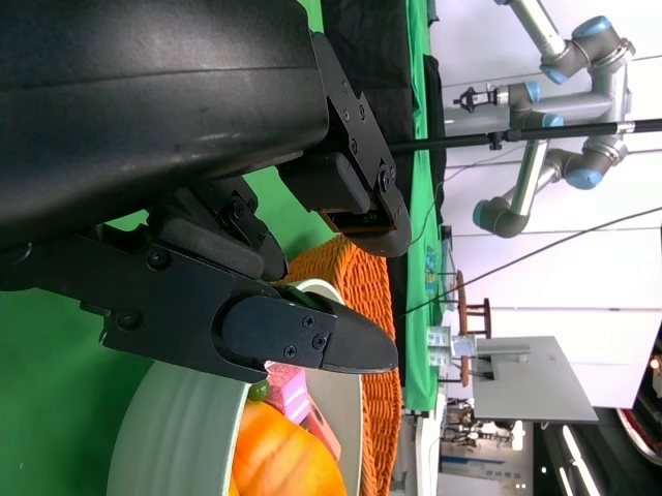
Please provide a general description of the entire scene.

A black robotic gripper extends over a green surface, near a pale container holding an orange object and a pink item, with an orange-brown woven basket beside it. The view is rotated sideways, and the background shows a room with white walls, grey robotic arms with blue joint caps, and various pieces of furniture and equipment.

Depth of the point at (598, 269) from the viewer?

Around 2038 mm.

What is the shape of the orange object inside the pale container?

The orange object has a rounded, bulging shape.

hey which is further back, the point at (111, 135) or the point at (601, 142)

The point at (601, 142).

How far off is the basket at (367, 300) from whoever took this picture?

Around 495 mm.

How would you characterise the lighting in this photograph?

Bright indoor lighting.

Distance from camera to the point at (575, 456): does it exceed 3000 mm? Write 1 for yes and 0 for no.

1

